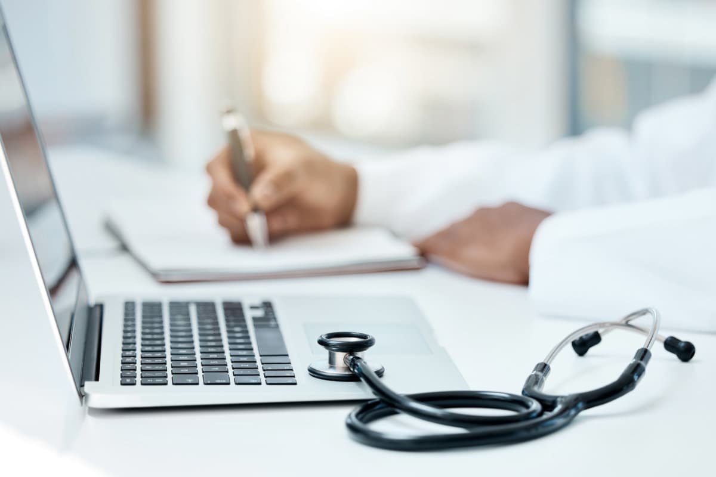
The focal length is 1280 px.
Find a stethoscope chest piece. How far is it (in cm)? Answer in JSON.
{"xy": [340, 355], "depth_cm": 95.2}
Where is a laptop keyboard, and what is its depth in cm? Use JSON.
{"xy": [203, 345], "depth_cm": 100.9}
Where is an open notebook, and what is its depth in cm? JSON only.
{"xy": [221, 258], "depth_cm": 139.5}
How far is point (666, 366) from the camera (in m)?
1.011
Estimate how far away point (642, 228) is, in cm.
113.1
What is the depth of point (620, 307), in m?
1.130
